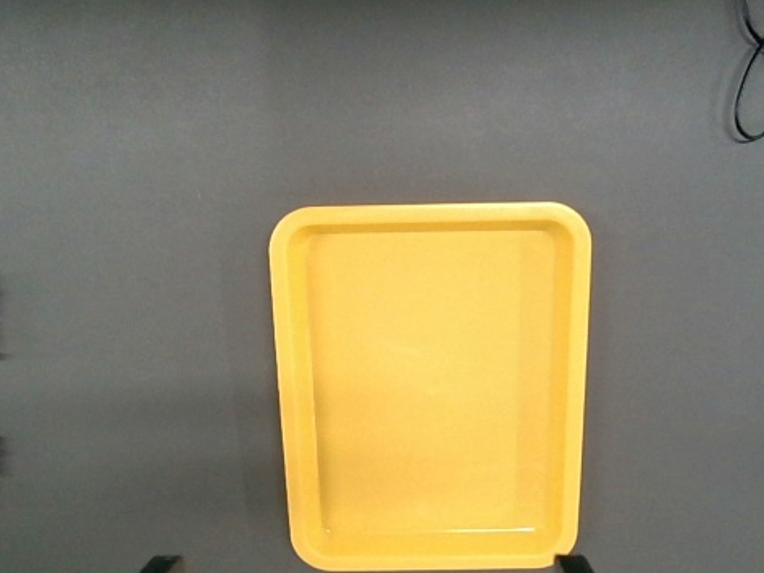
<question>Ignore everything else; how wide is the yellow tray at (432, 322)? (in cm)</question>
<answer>26.2</answer>
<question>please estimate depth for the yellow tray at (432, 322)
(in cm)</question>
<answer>55.3</answer>
